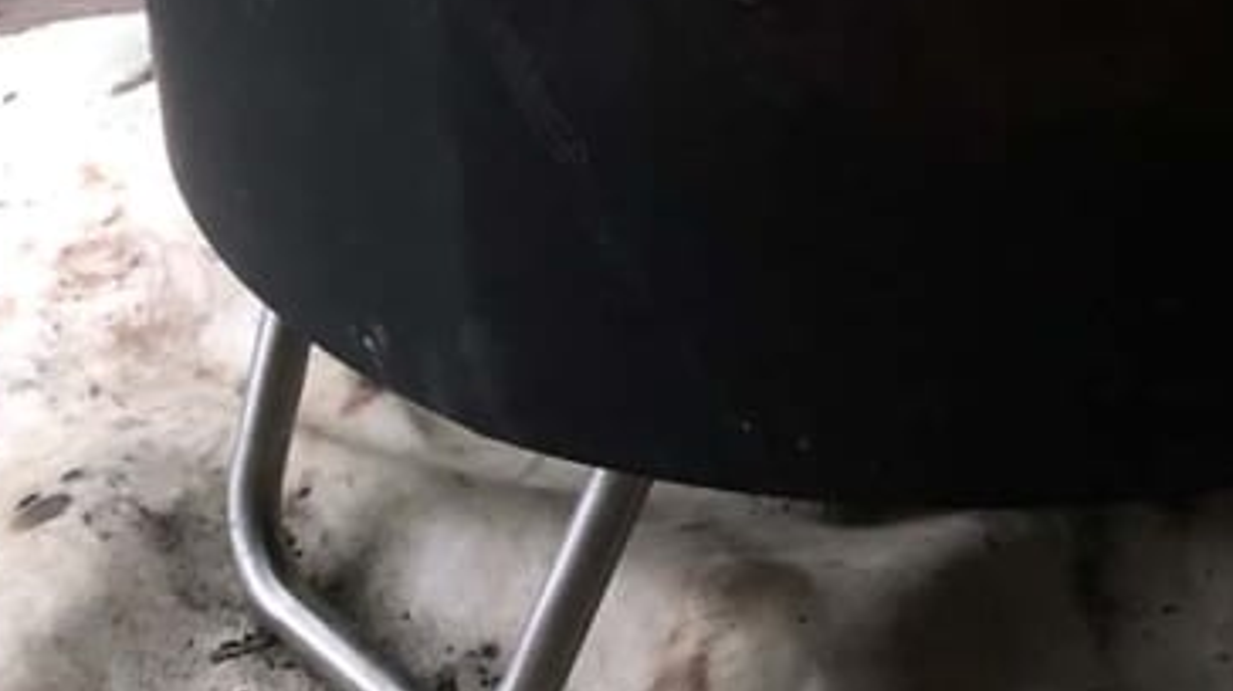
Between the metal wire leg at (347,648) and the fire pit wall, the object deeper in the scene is the metal wire leg.
